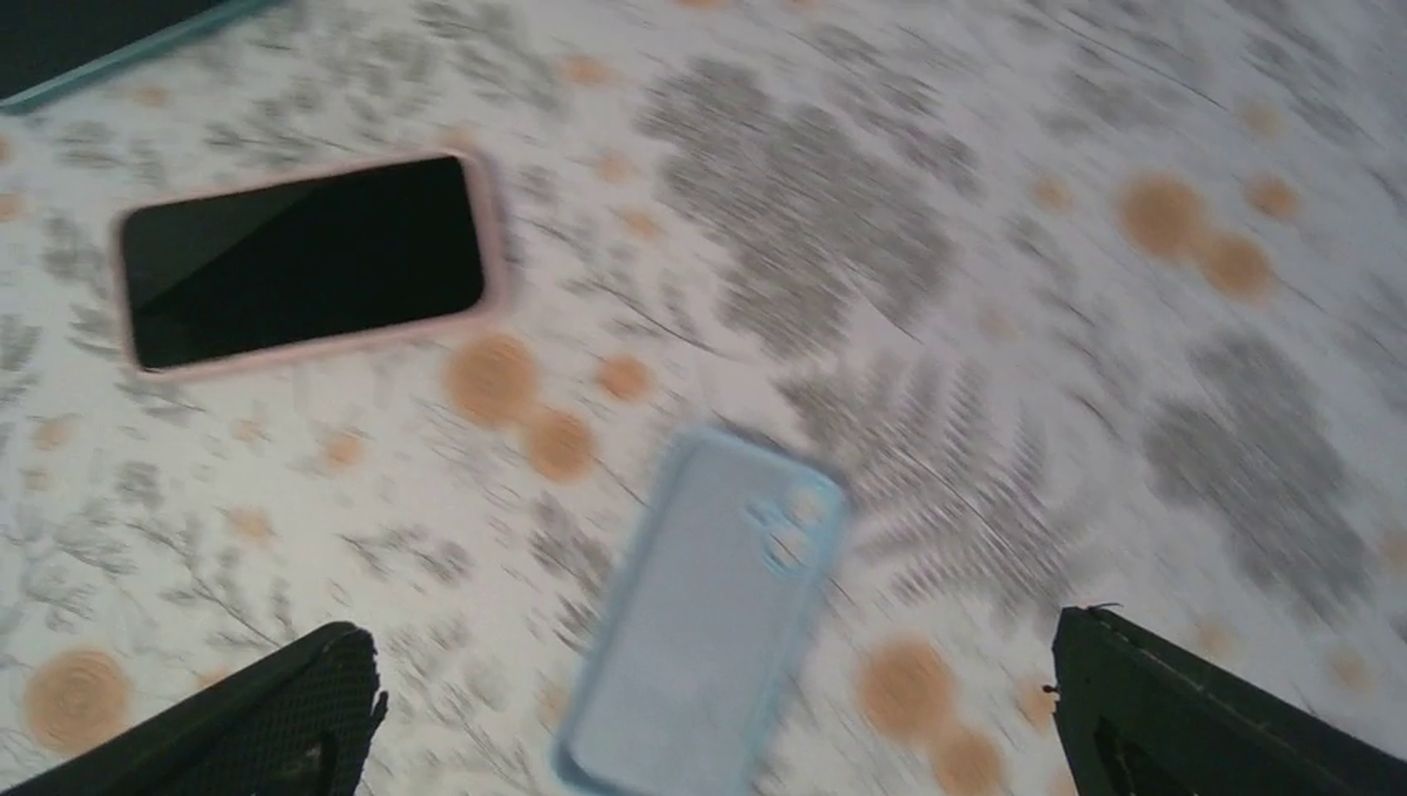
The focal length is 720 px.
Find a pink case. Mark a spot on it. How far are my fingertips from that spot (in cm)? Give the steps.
Where the fingertips would meet: at (720, 657), depth ≈ 9.5 cm
Pink case: at (412, 330), depth ≈ 29.3 cm
Forward = object depth - fingertip depth = 29.3 - 9.5 = 19.8 cm
Right of the fingertips ≈ -12.3 cm
Down from the fingertips ≈ -6.4 cm
Straight-line distance = √(forward² + right² + down²) = √(19.8² + (-12.3)² + (-6.4)²) = 24.2 cm
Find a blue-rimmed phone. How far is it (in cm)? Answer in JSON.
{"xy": [70, 40], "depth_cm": 29.9}
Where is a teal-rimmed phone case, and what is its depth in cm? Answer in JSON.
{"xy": [60, 90], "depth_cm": 30.3}
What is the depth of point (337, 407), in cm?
29.4
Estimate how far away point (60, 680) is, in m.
0.28
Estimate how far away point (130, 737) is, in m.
0.07
